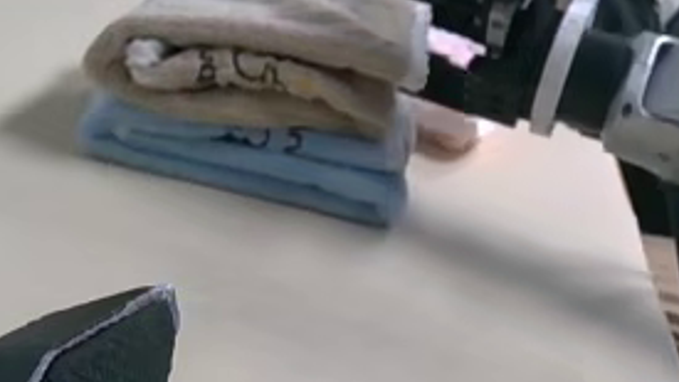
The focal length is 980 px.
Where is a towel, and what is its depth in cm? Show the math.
Pixel: (262, 48)
Opposite edges: (110, 26), (425, 58)
Size in the image = sqrt((425 - 110)^2 + (58 - 26)^2) = 317 px
Actual size: about 14.7 cm
Depth = focal length * actual size / size in the image = 980 * 14.7 / 317 = 45.4 cm
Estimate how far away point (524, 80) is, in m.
0.46
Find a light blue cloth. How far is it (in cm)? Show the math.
Pixel: (302, 168)
Opposite edges: (88, 153), (404, 167)
Size in the image = sqrt((404 - 88)^2 + (167 - 153)^2) = 316 px
Actual size: about 15.1 cm
Depth = focal length * actual size / size in the image = 980 * 15.1 / 316 = 46.8 cm
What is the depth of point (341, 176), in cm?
48.0
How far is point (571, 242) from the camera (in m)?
0.53
